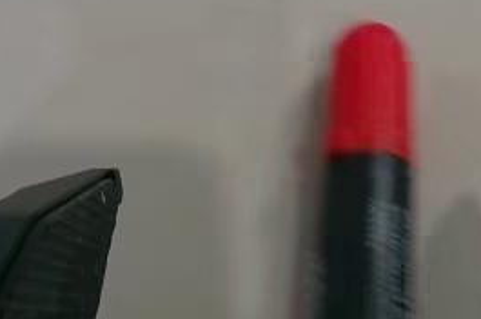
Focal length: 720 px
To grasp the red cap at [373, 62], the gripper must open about 1.6 cm.
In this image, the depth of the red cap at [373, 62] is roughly 15.2 cm.
